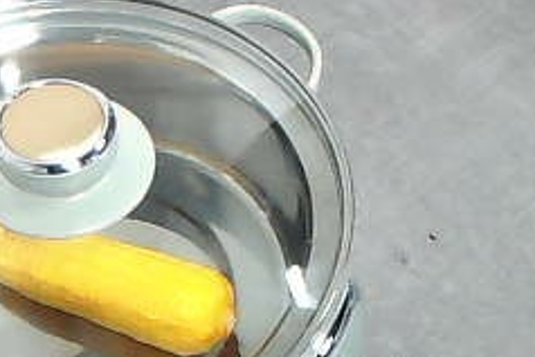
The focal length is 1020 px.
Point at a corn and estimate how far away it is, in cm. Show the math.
Position in the image: (100, 288)
Edge pixels: (89, 321), (113, 237)
Size in pixels = √((113 - 89)² + (321 - 237)²) = 87 px
Physical size ≈ 4.2 cm
Distance = focal length × physical size / size in pixels = 1020 × 4.2 / 87 = 49.2 cm
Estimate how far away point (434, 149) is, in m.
0.64
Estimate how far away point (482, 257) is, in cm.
60.4
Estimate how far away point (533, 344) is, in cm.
57.8
